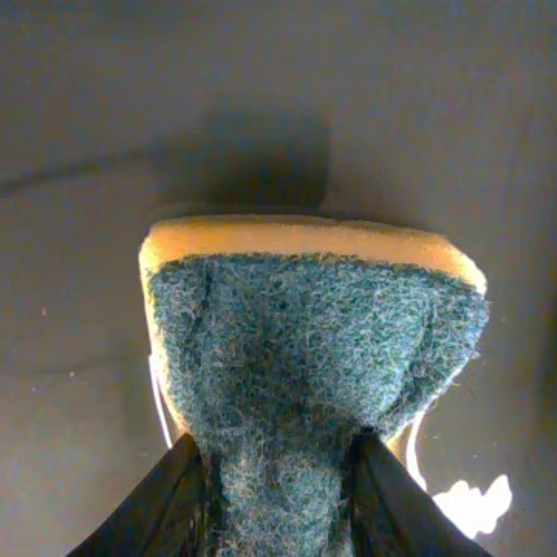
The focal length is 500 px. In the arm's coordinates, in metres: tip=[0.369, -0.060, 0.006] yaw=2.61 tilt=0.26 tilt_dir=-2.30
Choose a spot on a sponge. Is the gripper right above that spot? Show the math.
Sponge: pixel (316, 314)
Going straight down, the gripper lands at: (276, 457)
Error right in the image ~ 0.005 m
Error up in the image ~ 0.032 m
Image right, in the arm's axes = (cos(yaw), sin(yaw)) = (cos(2.61), sin(2.61)) = (-0.862, 0.507)
Image up, in the arm's axes = (-sin(yaw), cos(yaw)) = (-0.507, -0.862)
Move = error right * image right + error up * image up = 0.005 * (-0.862, 0.507) + 0.032 * (-0.507, -0.862) = (-0.021, -0.025) m
New position = tip + move = (0.369, -0.060) + (-0.021, -0.025) = (0.348, -0.085) m
Length of the move = sqrt((-0.021)**2 + (-0.025)**2) = 0.033 m
Lined up (within 0.02 m)? 0.033 >= 0.02, so no
